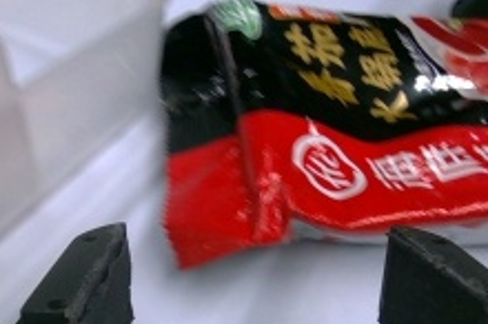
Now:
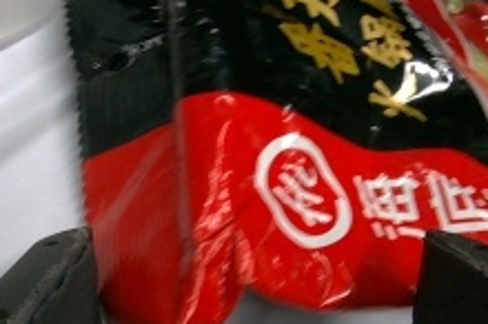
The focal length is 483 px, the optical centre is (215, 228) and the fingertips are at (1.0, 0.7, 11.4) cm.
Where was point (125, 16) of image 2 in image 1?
[198, 78]
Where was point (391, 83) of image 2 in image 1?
[387, 100]
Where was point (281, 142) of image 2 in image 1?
[309, 140]
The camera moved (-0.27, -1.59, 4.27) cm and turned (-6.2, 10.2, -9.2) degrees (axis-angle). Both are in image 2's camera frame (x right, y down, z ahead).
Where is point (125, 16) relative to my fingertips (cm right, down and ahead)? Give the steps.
Same point in image 1: (198, 78)
Lens distortion: too large to triangulate
Estimated depth ≈ 11.5 cm
Right of the camera = (x - centre x) · depth / focal length = (125 - 215) · 11.5 / 483 = -2.1 cm
Down from the camera = (y - centre y) · depth / focal length = (16 - 228) · 11.5 / 483 = -5.0 cm
Offset = (right, down, depth) - fingertips = (-2.1, -5.0, 11.5) - (1.0, 0.7, 11.4) = (-3.1, -5.7, 0.1) cm
Between the fingers? no
